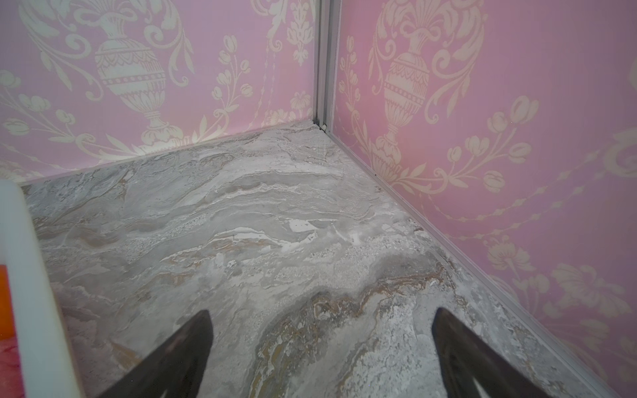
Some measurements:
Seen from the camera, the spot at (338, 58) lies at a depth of 44.3 centimetres.
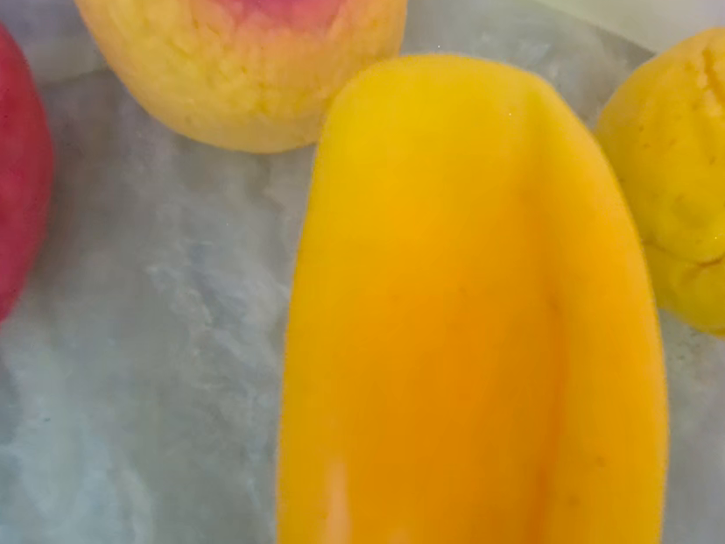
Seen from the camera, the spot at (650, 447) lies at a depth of 5.9 centimetres.
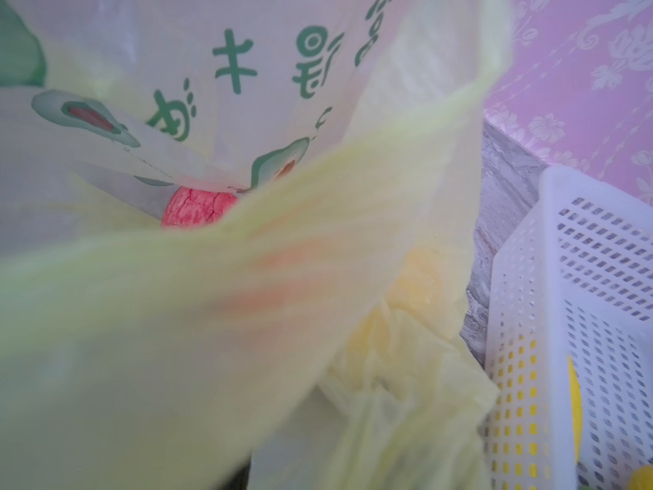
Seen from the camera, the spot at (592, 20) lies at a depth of 37.2 centimetres.
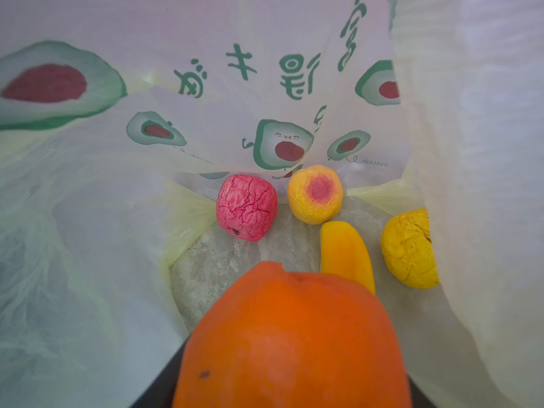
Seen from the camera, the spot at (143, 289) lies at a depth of 26.2 centimetres.
